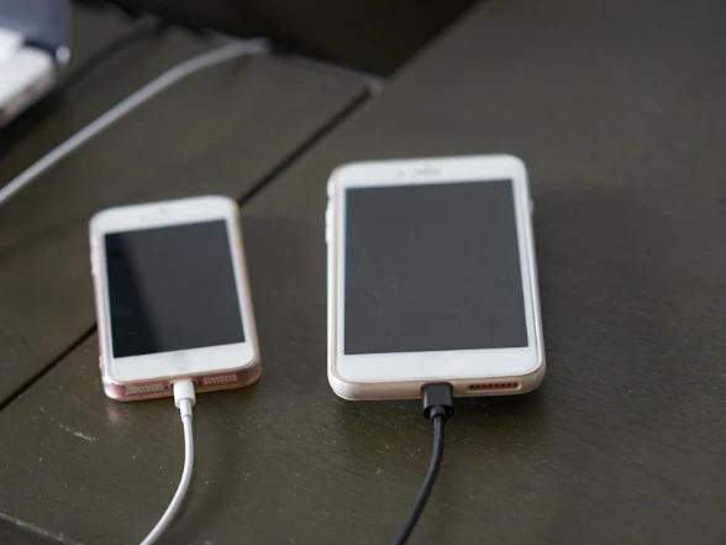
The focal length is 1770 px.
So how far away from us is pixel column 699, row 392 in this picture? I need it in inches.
28.1 inches

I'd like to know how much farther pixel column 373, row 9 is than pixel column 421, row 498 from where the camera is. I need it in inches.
12.6 inches

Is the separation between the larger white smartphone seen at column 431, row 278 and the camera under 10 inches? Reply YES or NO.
NO

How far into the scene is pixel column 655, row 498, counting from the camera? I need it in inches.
26.6 inches

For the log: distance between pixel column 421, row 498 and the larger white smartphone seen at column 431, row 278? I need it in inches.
4.4 inches

